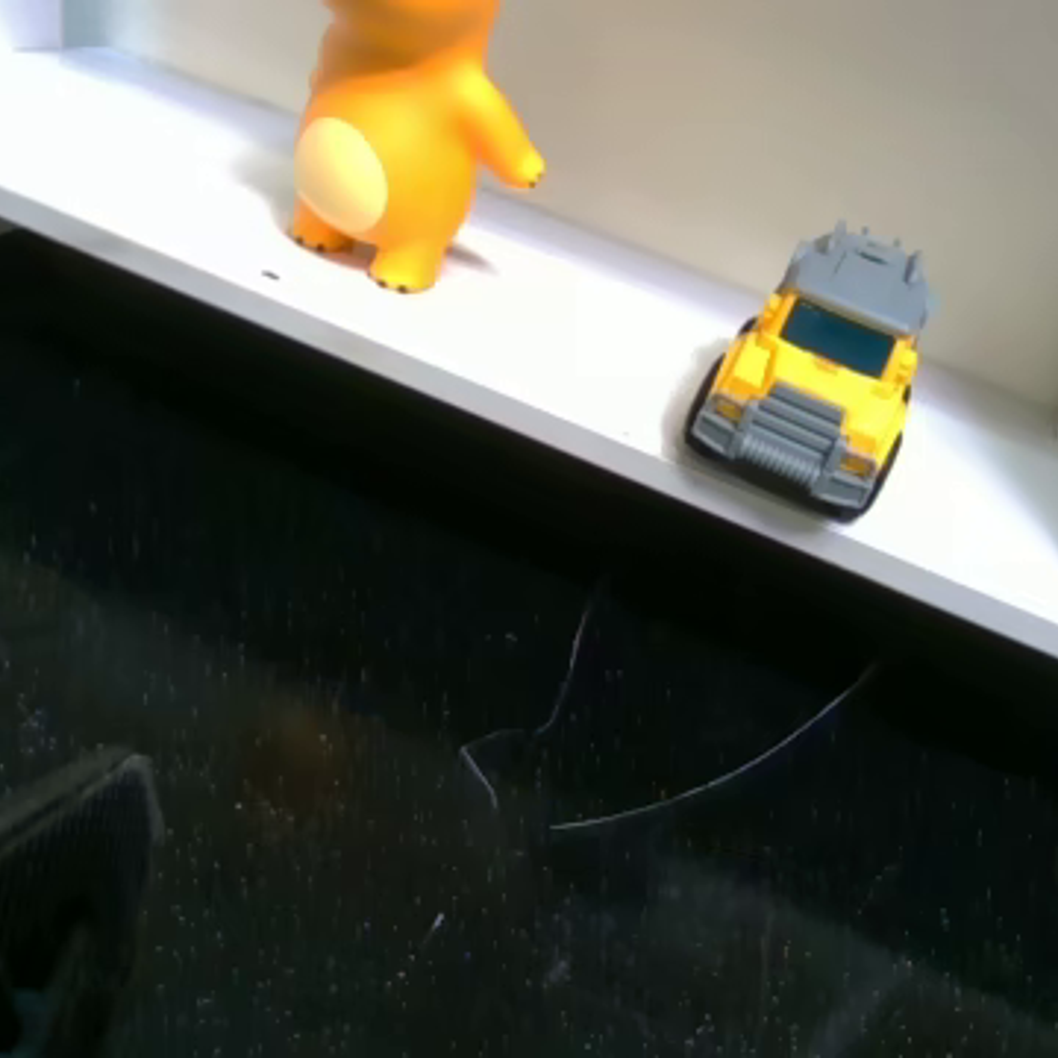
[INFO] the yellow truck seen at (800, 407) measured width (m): 0.054
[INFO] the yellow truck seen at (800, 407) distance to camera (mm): 277
